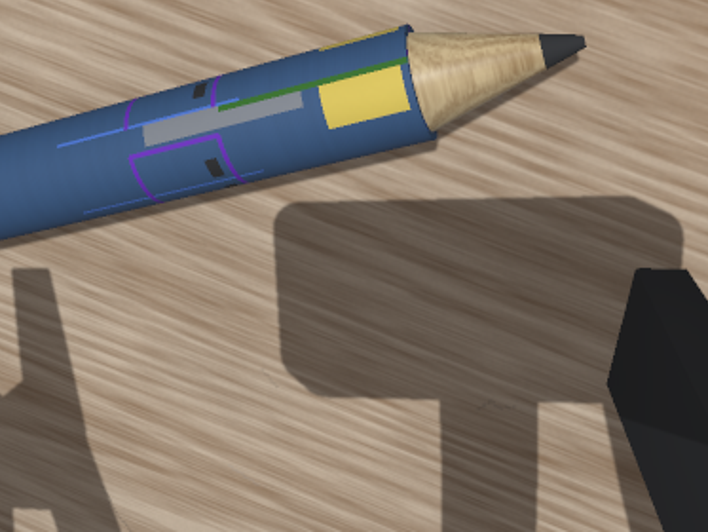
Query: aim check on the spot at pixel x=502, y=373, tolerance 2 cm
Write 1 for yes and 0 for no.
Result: 0
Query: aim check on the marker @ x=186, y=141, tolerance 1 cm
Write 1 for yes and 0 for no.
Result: 0
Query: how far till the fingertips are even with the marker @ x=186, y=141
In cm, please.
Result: approximately 1.5 cm
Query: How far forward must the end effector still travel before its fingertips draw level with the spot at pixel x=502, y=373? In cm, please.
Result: approximately 1.3 cm
